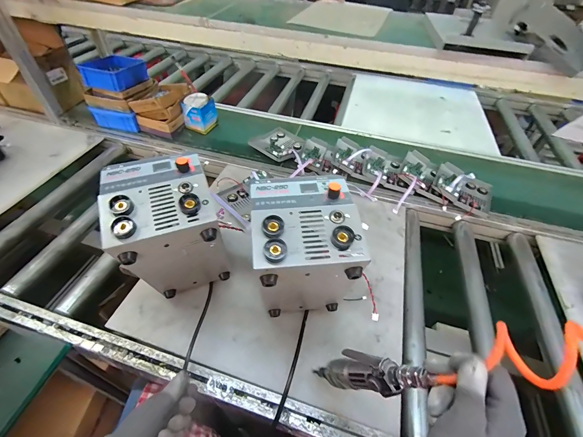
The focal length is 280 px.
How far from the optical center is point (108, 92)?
94.9cm

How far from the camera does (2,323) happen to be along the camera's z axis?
0.52 metres

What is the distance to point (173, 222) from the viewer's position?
39.7cm

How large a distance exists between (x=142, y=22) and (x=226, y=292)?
758mm

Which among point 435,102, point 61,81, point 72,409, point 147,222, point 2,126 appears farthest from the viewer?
point 435,102

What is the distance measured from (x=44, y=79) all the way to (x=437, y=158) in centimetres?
149.3

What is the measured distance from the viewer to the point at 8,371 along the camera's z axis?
47.4cm

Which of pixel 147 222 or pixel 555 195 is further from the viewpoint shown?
pixel 555 195

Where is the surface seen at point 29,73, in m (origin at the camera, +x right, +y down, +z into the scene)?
(-0.950, -0.525, 0.984)

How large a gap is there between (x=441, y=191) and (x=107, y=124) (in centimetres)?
119.5

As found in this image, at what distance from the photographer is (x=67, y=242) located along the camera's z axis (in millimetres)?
716

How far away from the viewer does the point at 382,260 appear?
2.363 ft

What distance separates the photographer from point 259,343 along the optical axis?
1.845ft

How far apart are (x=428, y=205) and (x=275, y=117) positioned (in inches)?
27.13

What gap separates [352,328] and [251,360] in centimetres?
22.3

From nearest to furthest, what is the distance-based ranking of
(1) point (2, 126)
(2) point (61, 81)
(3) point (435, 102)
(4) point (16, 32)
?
(4) point (16, 32) < (1) point (2, 126) < (2) point (61, 81) < (3) point (435, 102)

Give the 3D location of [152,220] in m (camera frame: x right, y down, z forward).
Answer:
(-0.201, 0.004, 0.396)

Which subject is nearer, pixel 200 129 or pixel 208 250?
pixel 208 250

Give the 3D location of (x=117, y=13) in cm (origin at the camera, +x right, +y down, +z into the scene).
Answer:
(-46.6, -54.9, 74.1)

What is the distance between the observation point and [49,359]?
0.49 meters

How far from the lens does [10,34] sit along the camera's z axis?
2.798ft

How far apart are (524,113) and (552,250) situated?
1003 millimetres

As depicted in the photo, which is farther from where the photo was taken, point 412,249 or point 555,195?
point 555,195
